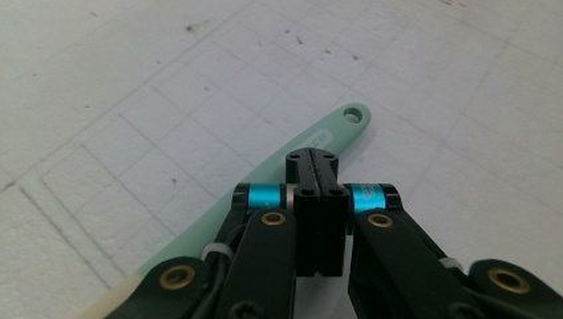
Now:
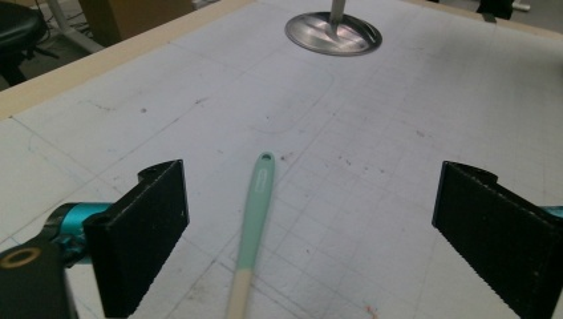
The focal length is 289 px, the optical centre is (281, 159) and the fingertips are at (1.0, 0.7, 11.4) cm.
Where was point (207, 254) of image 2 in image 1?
[7, 172]
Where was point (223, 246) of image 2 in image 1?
[38, 161]
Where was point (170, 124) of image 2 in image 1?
out of view
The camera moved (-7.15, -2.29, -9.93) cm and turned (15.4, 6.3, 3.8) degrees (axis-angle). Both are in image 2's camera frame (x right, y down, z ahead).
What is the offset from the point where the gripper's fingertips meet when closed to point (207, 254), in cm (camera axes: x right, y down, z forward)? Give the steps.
Match in image 1: (7, 172)
Lens distortion: small
Corrected for the turn = (7, 172) rotated by (-15.4, -6.3, -3.8) degrees = (-78, 283)
Disparity in x = -78 - 207 = -285 px
Pixels from centre = -78 - 281 = -359 px
Depth = (focal length · move right - pixels from centre · move ahead) / disparity = (289 · (-7.15) - (-359) · (-9.93)) / (-285) = (-2066.35 - 3564.87) / (-285) = -5631.22 / (-285) = 19.8 cm
Right of the camera = (x - centre x) · depth / focal length = (207 - 281) · 19.8 / 289 = -5.1 cm
Down from the camera = (y - centre y) · depth / focal length = (254 - 159) · 19.8 / 289 = 6.5 cm
Offset = (right, down, depth) - fingertips = (-5.1, 6.5, 19.8) - (1.0, 0.7, 11.4) = (-6.1, 5.8, 8.4) cm
Would the fingertips close on that exact spot? no
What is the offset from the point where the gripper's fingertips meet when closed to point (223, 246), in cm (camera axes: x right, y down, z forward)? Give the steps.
Match in image 1: (38, 161)
Lens distortion: small
Corrected for the turn = (38, 161) rotated by (-15.4, -6.3, -3.8) degrees = (-33, 266)
Disparity in x = -33 - 223 = -256 px
Pixels from centre = -33 - 281 = -314 px
Depth = (focal length · move right - pixels from centre · move ahead) / disparity = (289 · (-7.15) - (-314) · (-9.93)) / (-256) = (-2066.35 - 3118.02) / (-256) = -5184.37 / (-256) = 20.3 cm
Right of the camera = (x - centre x) · depth / focal length = (223 - 281) · 20.3 / 289 = -4.1 cm
Down from the camera = (y - centre y) · depth / focal length = (246 - 159) · 20.3 / 289 = 6.1 cm
Offset = (right, down, depth) - fingertips = (-4.1, 6.1, 20.3) - (1.0, 0.7, 11.4) = (-5.1, 5.4, 8.9) cm
Would the fingertips close on that exact spot? no
